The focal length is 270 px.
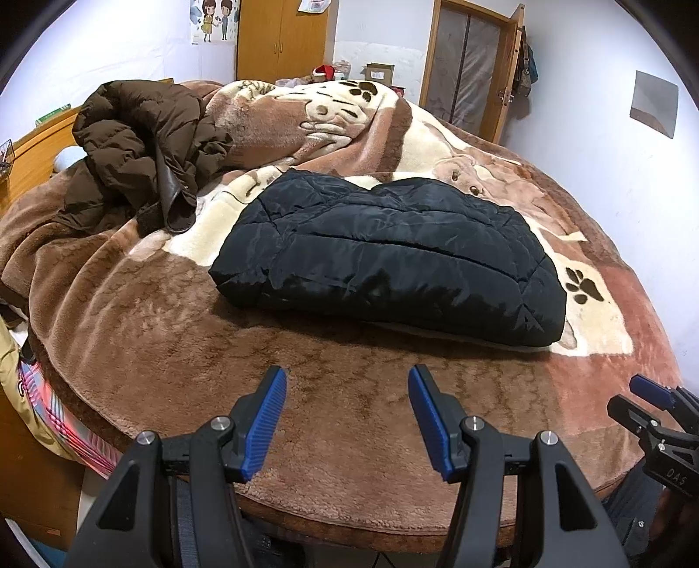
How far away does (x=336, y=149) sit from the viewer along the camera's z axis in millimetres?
661

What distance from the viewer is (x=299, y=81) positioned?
4.961ft

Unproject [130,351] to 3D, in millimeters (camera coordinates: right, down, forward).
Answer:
(-269, 64, 253)

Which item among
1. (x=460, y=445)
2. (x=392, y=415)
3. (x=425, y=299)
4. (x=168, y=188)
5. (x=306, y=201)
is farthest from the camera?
(x=168, y=188)

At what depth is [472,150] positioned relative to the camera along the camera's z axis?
0.871 m

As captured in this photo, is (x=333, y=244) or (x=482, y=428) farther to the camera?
(x=333, y=244)

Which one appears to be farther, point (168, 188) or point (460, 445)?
point (168, 188)

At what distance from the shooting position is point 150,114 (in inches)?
14.33

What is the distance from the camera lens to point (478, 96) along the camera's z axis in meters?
2.158

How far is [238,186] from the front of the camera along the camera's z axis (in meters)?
0.522

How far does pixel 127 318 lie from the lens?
0.955ft

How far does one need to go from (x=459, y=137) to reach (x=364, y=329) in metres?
1.074

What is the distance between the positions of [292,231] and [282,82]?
2068 millimetres

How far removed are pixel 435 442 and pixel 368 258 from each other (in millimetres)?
231

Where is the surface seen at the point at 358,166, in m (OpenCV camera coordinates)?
(0.036, -0.363, 0.669)

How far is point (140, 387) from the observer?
0.725ft

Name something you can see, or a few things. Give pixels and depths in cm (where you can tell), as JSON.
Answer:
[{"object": "wooden headboard", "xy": [34, 153]}, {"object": "brown puffer coat", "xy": [140, 148], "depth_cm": 39.6}, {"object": "black quilted jacket", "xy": [393, 258], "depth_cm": 28.5}, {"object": "door", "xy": [472, 65]}, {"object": "wardrobe", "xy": [279, 39]}]

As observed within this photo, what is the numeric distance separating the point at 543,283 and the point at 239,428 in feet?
1.333
